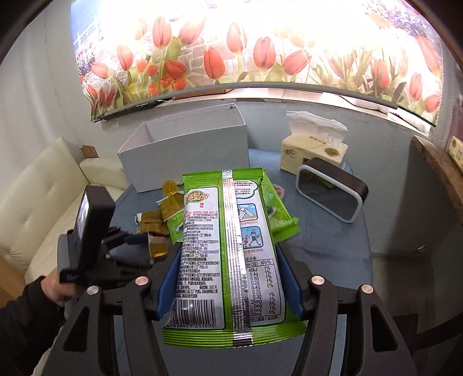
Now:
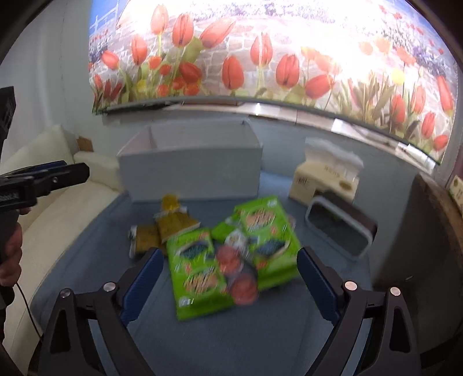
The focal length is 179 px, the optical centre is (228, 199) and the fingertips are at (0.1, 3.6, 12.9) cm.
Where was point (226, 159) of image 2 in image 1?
[213, 140]
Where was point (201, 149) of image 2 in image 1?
[190, 135]
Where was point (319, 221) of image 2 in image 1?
[311, 189]
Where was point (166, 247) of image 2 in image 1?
[167, 226]
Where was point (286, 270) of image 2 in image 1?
[274, 233]
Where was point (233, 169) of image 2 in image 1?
[222, 149]
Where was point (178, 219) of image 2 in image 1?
[176, 201]
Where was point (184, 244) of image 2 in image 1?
[181, 220]
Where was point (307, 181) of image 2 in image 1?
[294, 152]
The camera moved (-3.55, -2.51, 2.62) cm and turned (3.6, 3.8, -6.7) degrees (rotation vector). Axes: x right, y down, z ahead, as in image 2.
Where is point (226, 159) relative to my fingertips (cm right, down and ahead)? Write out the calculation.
Match in image 1: (213, 140)
Lens distortion: small
With the camera's turn undone = (213, 140) rotated by (-3.6, -3.8, 6.7) degrees = (208, 150)
Disparity in x = 208 - 226 = -18 px
Pixels from centre = 208 - 228 = -20 px
Depth = (focal length · move right - pixels from centre · move ahead) / disparity = (179 · (-3.55) - (-20) · 2.62) / (-18) = (-635.45 - (-52.4)) / (-18) = -583.05 / (-18) = 32.4 cm
Right of the camera ≈ -0.5 cm
Down from the camera ≈ -7.5 cm
Offset = (right, down, depth) - fingertips = (-0.5, -7.5, 32.4) - (0.1, 3.6, 12.9) = (-0.6, -11.1, 19.5) cm
Between the fingers? no
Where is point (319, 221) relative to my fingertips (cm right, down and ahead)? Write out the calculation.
Match in image 1: (311, 189)
Lens distortion: too large to triangulate
Estimated depth ≈ 29.7 cm
Right of the camera ≈ 16.6 cm
Down from the camera ≈ 4.0 cm
Offset = (right, down, depth) - fingertips = (16.6, 4.0, 29.7) - (0.1, 3.6, 12.9) = (16.5, 0.4, 16.8) cm
Between the fingers? no
